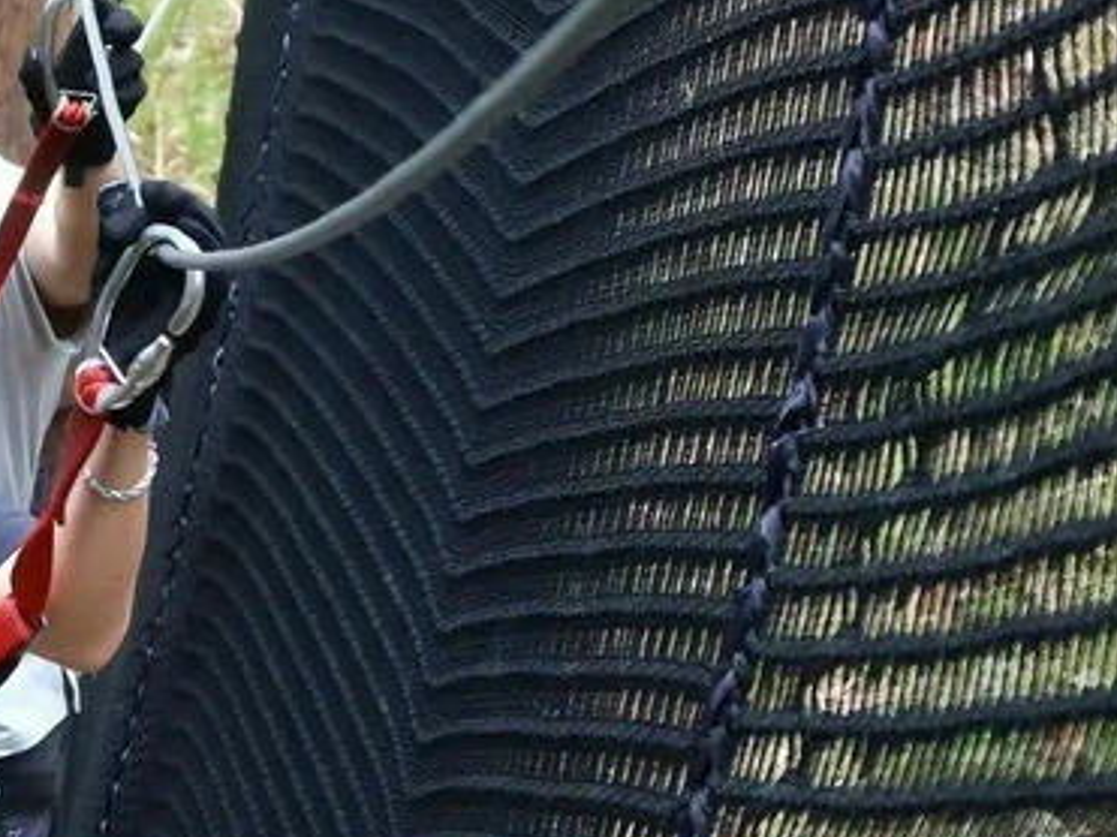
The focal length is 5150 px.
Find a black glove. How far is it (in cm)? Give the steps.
Location: (155, 287)
Endpoints: (146, 432), (158, 182)
Size in pixels = √((158 − 146)² + (432 − 182)²) = 250 px
Physical size ≈ 18.6 cm
Depth = focal length × physical size / size in pixels = 5150 × 18.6 / 250 = 383.2 cm
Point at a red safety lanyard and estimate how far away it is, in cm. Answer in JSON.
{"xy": [13, 242], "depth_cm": 456.8}
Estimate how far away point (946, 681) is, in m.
3.282
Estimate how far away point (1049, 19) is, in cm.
329.4
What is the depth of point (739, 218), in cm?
359.7
